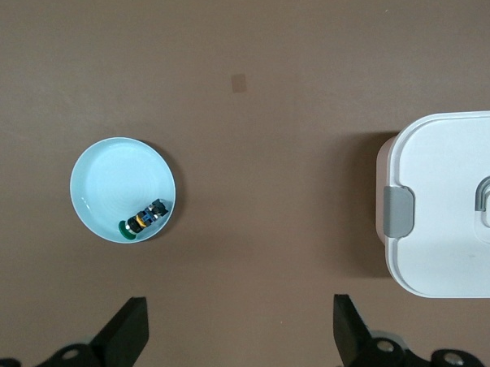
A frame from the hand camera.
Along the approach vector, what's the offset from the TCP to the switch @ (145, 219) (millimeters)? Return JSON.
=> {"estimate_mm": 359}
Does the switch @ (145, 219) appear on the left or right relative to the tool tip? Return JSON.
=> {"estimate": "left"}
